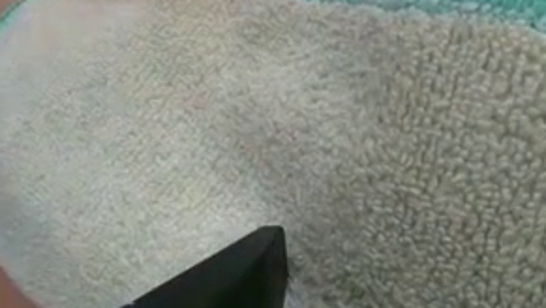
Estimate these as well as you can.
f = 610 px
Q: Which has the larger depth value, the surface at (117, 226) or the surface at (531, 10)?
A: surface at (117, 226)
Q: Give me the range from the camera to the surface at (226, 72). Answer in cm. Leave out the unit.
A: 15.7
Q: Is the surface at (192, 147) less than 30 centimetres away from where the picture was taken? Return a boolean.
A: True
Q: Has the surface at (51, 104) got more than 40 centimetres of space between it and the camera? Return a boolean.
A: False
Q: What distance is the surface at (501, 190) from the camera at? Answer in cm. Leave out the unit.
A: 9.7
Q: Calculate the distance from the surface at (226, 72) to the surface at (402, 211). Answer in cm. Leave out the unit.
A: 6.7
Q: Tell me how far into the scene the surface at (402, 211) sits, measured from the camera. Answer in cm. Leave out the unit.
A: 10.9
